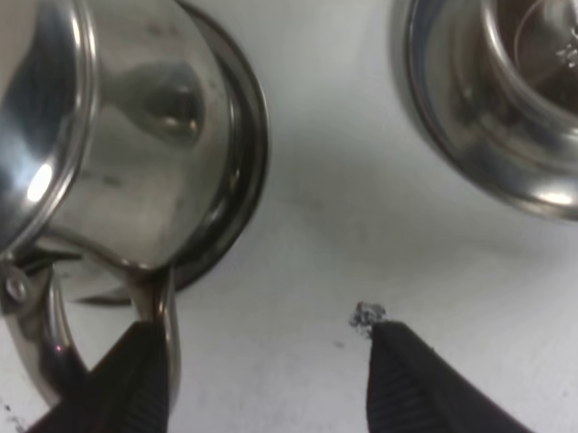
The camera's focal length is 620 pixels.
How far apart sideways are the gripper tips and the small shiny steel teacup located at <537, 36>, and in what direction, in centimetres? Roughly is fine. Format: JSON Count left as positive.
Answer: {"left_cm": -7}
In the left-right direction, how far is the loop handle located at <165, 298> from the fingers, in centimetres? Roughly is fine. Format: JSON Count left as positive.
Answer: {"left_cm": 3}
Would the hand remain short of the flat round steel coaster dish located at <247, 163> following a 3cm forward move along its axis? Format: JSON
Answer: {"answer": true}
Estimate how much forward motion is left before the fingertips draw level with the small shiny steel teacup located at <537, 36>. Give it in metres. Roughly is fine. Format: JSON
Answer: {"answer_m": 0.06}
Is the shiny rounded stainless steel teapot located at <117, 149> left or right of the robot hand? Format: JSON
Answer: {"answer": "left"}
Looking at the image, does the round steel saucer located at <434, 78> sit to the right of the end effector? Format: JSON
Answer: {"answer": true}
